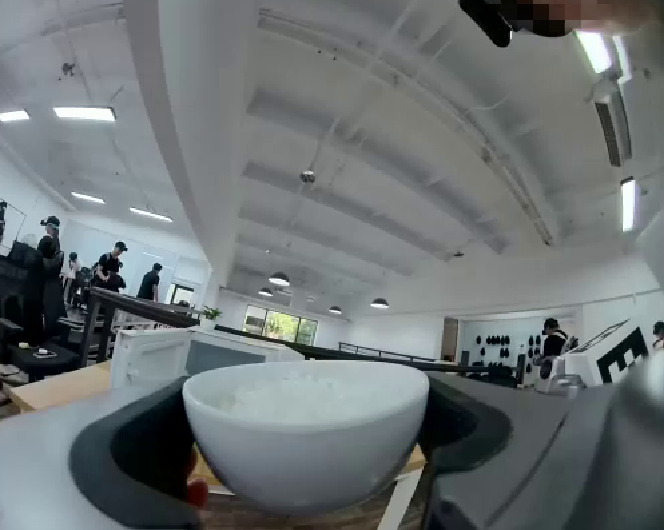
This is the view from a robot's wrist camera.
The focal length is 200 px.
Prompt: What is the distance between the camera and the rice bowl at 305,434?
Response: 1.4 inches.

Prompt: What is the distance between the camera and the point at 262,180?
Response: 136.2 inches.

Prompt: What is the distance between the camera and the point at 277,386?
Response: 3.4 inches.

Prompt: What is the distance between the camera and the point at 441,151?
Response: 101.0 inches.

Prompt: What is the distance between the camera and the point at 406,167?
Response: 118.6 inches.

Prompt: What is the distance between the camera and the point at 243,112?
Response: 84.4 inches.

